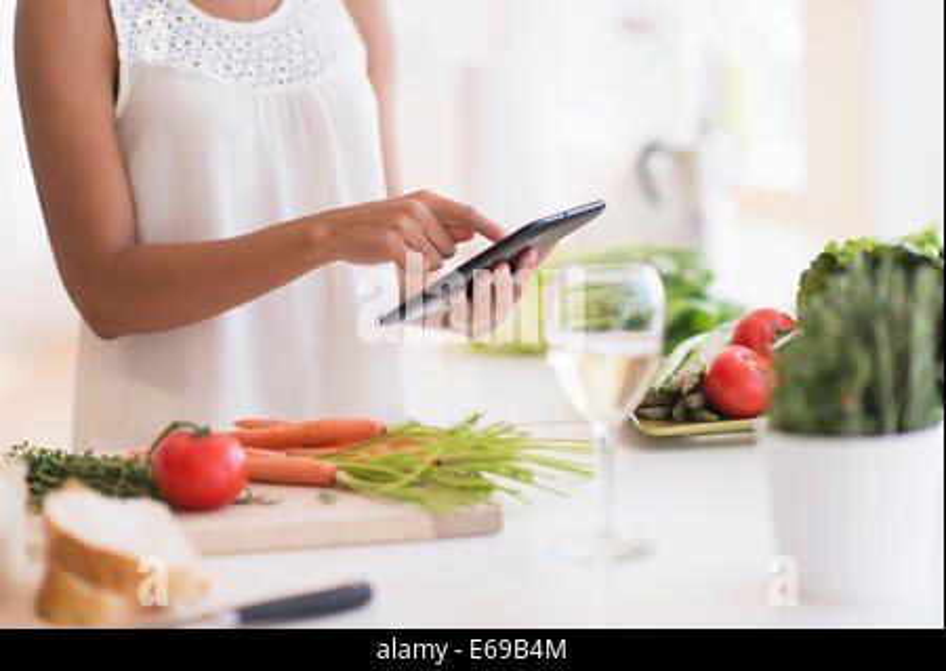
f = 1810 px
<question>Edge to edge, how wide is the sliced bread near (112, 554) (cm)? Answer in JSON.</question>
<answer>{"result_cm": 9.6}</answer>
<question>Please identify which of the knife and the bunch of carrot near (406, 457) is nearest the camera. Answer in JSON.</question>
<answer>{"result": "knife"}</answer>
<question>How big is the digital tablet along its longest side (cm)? Answer in JSON.</question>
<answer>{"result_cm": 20.6}</answer>
<question>I'm curious how long the wine glass is. I need it in cm. Answer in JSON.</question>
<answer>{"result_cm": 18.9}</answer>
